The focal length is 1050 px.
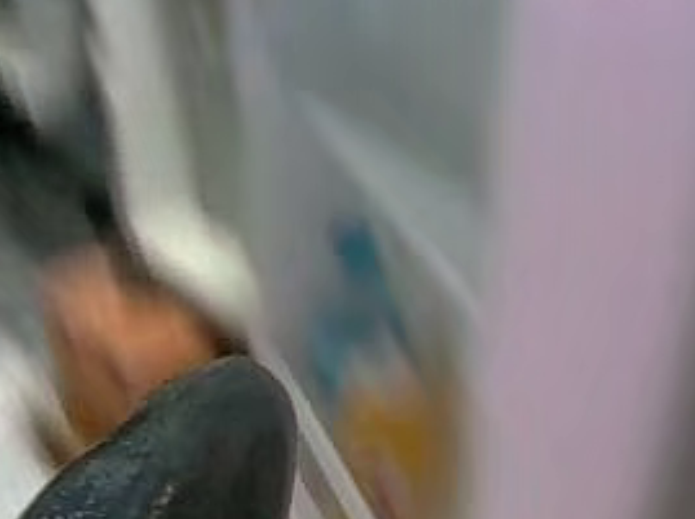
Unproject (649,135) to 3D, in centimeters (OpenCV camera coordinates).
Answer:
(9.0, -3.7, 30.7)

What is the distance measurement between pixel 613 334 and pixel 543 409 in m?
0.038

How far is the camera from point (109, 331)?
1083mm

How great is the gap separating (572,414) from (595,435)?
0.050ft

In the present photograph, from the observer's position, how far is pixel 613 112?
30.2 cm

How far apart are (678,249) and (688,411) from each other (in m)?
0.073

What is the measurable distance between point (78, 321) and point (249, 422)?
1.060 m

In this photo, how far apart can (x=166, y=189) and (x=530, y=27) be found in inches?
34.68

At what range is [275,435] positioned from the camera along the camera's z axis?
3.84 inches

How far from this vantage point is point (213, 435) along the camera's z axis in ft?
0.277

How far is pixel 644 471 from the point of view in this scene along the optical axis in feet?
1.260

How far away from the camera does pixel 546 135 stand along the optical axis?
1.000 ft

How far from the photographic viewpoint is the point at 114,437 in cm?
8.5

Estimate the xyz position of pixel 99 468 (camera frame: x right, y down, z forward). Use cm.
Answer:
(-1.7, 1.5, 7.8)

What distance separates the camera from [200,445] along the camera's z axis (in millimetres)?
82

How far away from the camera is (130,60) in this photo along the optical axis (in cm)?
105.9

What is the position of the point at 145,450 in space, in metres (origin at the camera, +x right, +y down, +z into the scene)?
(-0.015, 0.014, 0.079)
